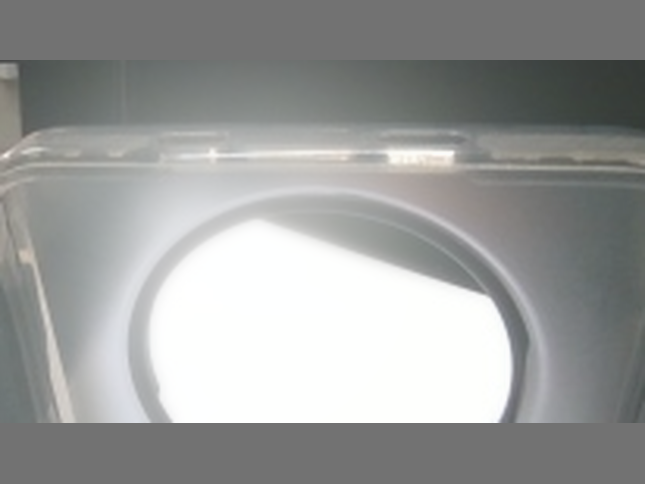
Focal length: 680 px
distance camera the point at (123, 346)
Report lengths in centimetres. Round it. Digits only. 8
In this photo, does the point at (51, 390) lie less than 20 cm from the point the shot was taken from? yes
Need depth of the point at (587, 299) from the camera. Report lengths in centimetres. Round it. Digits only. 7
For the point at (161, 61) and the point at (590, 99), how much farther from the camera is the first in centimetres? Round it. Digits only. 36
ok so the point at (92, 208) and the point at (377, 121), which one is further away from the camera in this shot point at (377, 121)
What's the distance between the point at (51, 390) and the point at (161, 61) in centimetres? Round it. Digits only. 159
